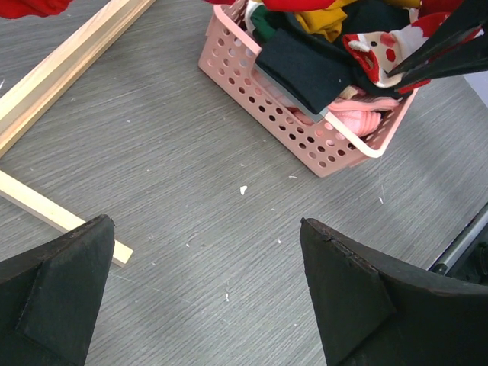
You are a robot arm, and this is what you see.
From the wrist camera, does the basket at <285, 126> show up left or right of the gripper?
right
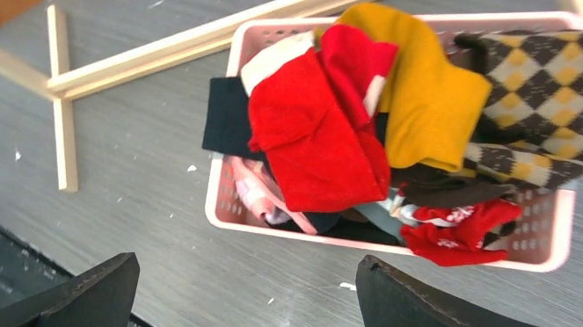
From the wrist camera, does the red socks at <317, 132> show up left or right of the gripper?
right
